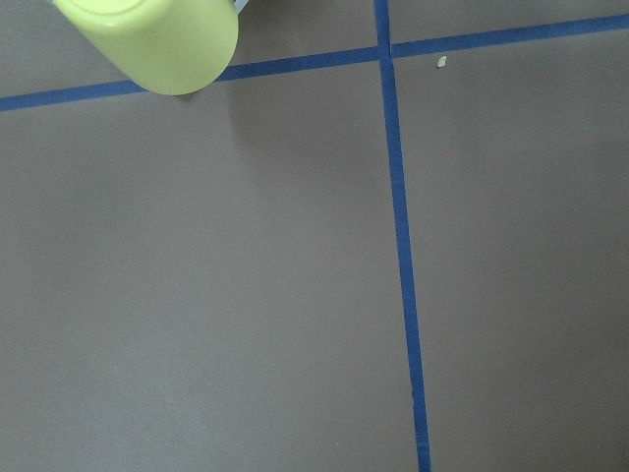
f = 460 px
How far away from the viewer does the spot at [503, 338] sit?
Answer: 13.7 inches
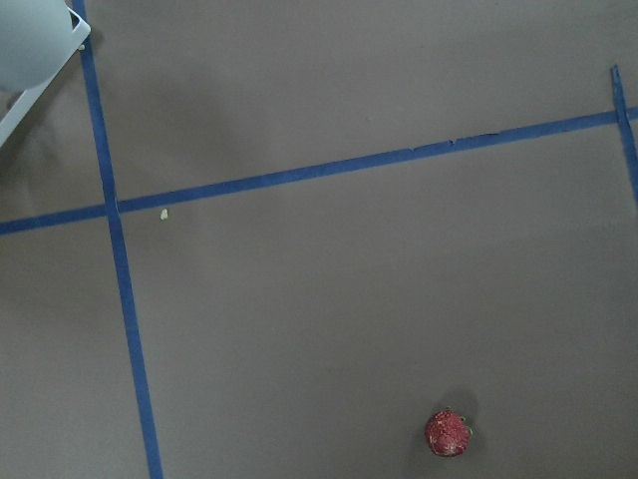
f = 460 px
How far away from the viewer does the spot at [516, 30] sit?
Answer: 13.8 inches
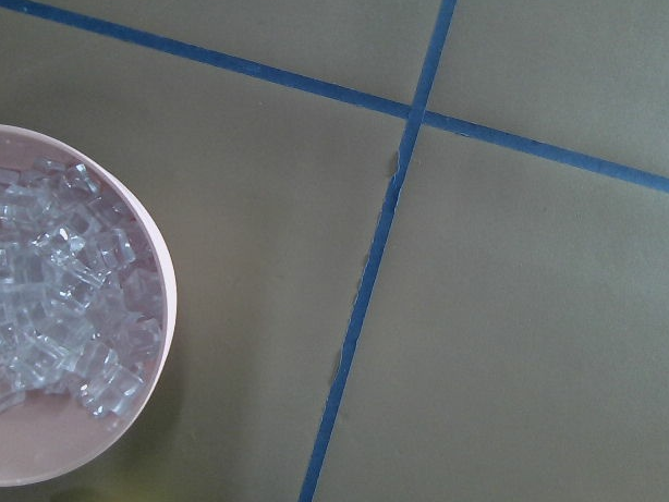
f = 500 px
How far away from the viewer does the spot at [130, 231] sit?
Answer: 12.3 inches
